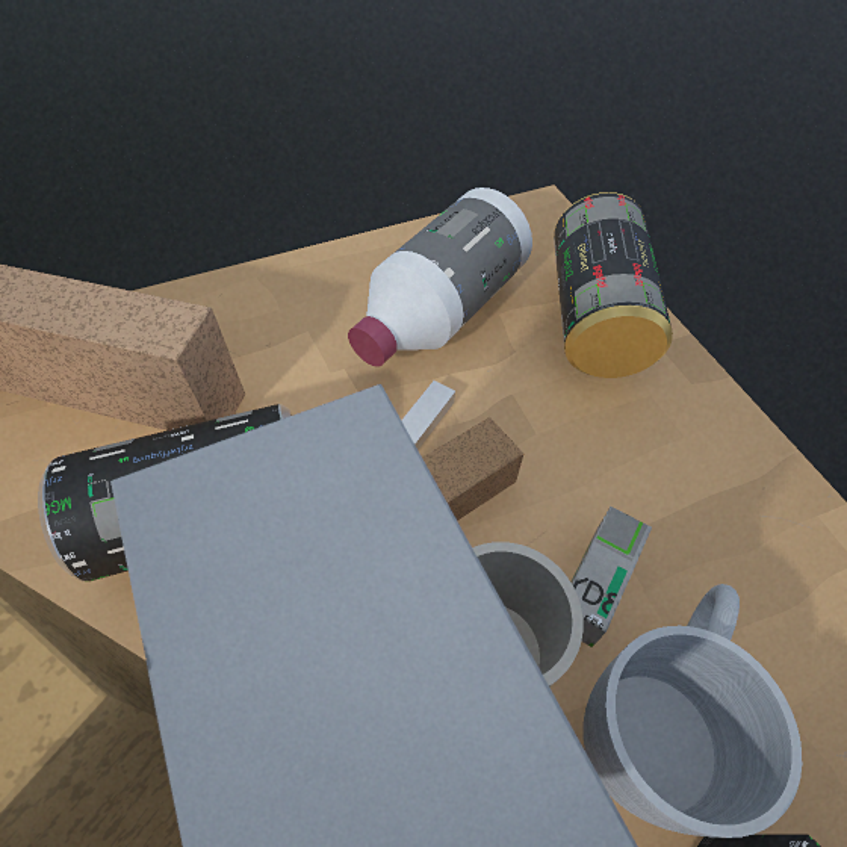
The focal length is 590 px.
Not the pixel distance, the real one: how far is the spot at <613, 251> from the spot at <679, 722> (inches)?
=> 10.7
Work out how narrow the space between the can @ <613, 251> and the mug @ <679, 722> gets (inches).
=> 6.1
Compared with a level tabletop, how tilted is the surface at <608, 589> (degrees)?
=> 0
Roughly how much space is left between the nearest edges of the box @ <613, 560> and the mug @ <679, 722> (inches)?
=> 0.5
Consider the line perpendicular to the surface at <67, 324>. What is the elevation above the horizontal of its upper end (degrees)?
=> 90
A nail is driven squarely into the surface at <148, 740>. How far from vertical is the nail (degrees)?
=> 90
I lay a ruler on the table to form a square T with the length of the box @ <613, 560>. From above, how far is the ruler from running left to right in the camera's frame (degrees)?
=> 31
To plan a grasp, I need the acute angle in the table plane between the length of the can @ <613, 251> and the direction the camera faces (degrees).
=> 3
